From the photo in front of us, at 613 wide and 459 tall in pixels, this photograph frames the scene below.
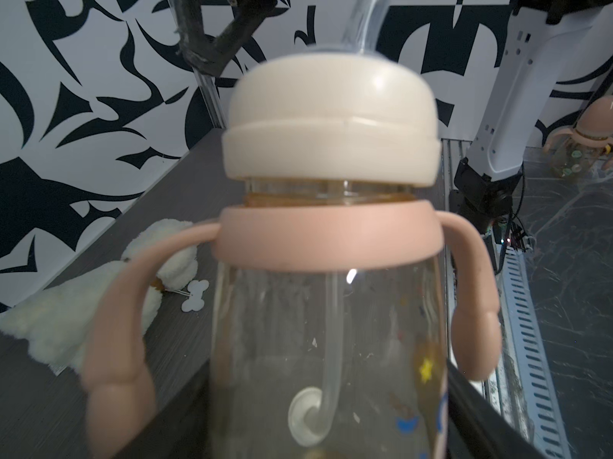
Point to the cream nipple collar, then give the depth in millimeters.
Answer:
[329,131], 47 millimeters

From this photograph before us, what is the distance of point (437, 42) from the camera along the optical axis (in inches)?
22.02

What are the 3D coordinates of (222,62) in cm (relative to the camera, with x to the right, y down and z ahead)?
(-4.5, -8.4, 13.8)

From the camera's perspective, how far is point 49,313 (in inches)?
13.19

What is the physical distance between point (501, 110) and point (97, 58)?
2.444 ft

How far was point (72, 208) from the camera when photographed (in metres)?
0.559

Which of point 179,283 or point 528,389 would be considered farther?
point 179,283

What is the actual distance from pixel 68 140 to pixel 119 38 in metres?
0.242

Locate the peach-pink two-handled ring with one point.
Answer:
[329, 234]

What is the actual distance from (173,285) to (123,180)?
1.171 ft

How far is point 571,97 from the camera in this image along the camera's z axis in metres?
0.567

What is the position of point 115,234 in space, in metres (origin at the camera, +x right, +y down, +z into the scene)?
(-0.415, 0.009, 0.590)

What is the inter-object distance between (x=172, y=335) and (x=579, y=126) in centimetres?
86.7

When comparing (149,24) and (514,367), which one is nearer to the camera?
(514,367)

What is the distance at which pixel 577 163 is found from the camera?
52.8 cm

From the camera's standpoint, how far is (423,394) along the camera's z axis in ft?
0.200

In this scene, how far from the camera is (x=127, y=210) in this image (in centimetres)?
64.3

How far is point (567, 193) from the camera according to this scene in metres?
0.523

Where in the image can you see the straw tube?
[331, 337]

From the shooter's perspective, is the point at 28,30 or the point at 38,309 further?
the point at 28,30
